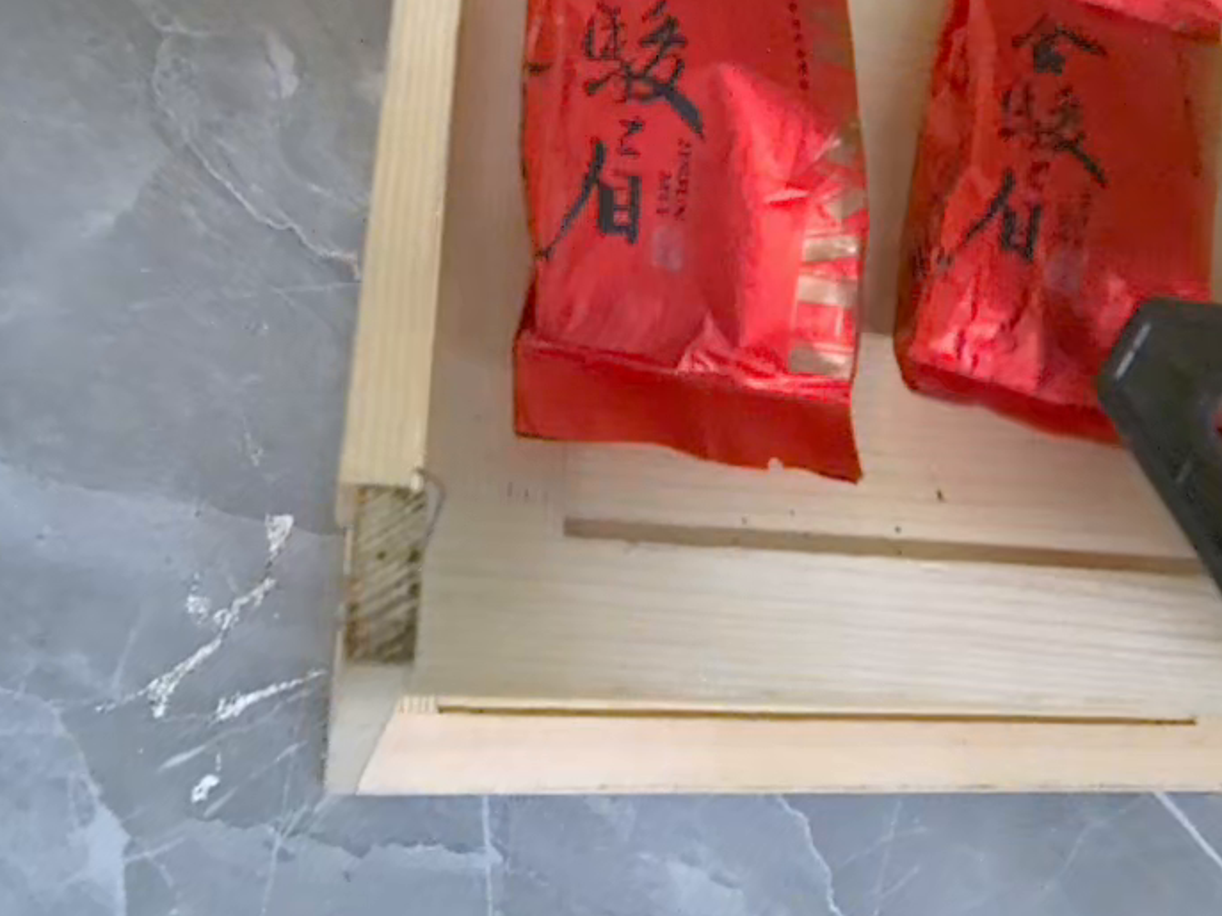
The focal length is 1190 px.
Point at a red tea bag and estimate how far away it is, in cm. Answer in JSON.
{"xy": [1075, 82], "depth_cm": 19.7}
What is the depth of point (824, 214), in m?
0.177
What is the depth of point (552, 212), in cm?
15.7
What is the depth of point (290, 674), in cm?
34.3
